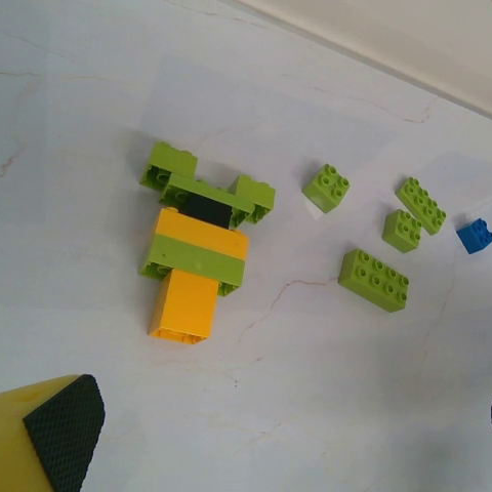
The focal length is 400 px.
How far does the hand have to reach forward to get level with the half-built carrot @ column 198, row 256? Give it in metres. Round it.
about 0.16m

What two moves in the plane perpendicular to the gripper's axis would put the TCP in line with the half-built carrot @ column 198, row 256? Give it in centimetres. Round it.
left by 6cm and down by 5cm

